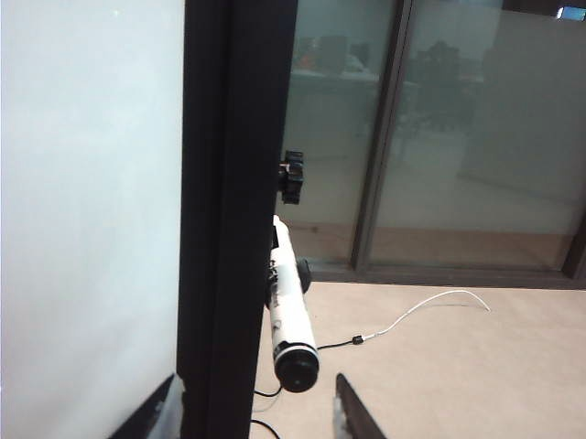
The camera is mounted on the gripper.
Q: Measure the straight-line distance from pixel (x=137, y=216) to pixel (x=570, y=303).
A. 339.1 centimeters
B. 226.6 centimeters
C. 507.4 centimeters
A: B. 226.6 centimeters
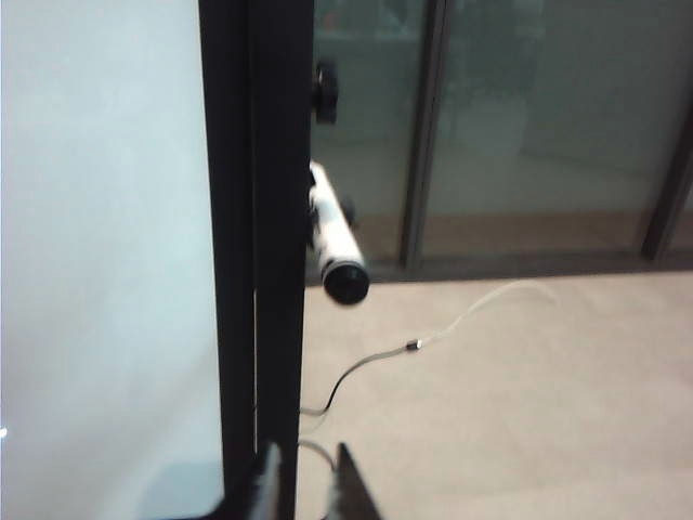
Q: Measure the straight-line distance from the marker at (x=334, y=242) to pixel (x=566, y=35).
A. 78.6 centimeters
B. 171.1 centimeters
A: B. 171.1 centimeters
